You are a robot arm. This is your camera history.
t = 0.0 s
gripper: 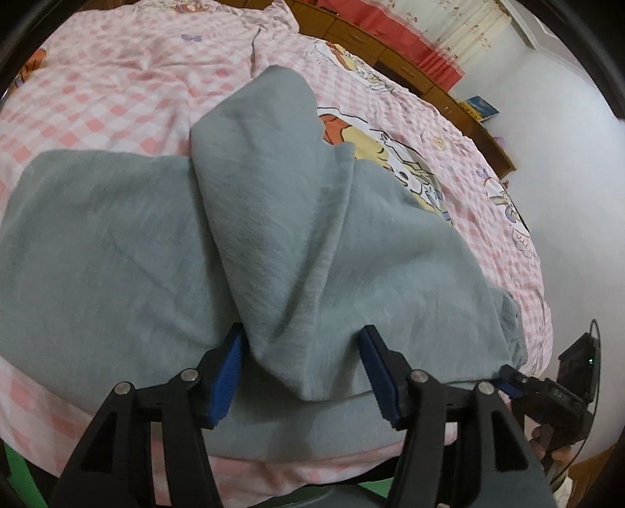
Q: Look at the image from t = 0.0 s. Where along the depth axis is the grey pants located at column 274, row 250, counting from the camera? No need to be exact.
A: 11 cm from the camera.
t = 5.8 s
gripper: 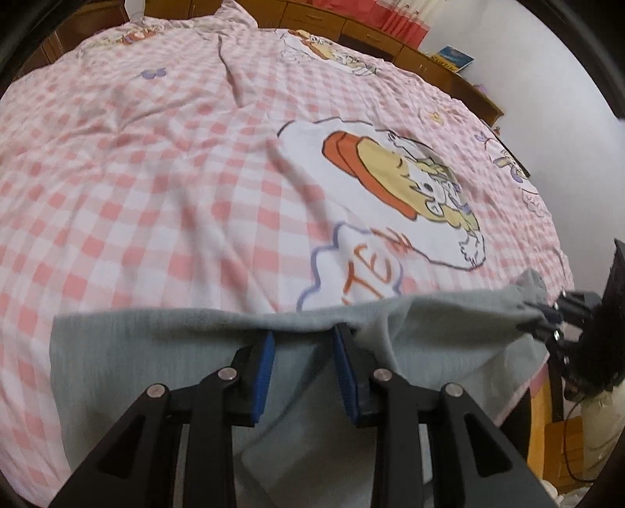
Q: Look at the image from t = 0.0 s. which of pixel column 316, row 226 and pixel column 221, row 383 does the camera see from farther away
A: I'd go with pixel column 316, row 226.
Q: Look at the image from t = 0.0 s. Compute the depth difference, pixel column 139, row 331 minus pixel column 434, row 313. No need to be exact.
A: That's about -9 cm.
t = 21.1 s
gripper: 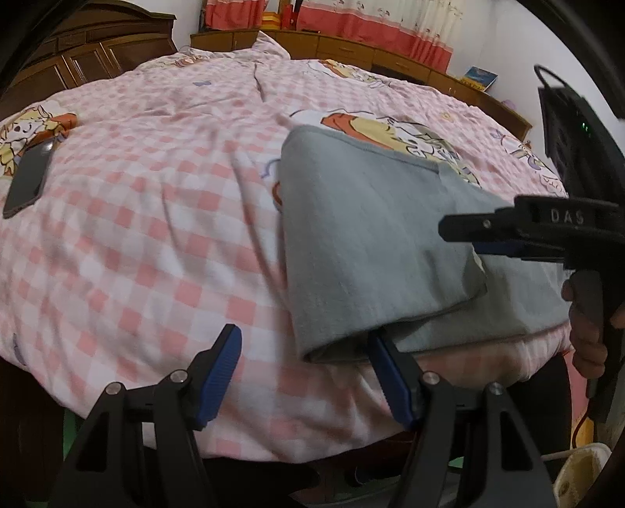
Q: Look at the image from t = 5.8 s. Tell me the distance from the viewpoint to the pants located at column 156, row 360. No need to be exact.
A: It's roughly 10 cm from the lens.
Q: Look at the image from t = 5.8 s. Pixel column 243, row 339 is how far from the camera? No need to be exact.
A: 11 cm from the camera.
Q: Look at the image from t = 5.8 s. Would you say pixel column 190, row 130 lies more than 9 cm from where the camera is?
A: Yes.
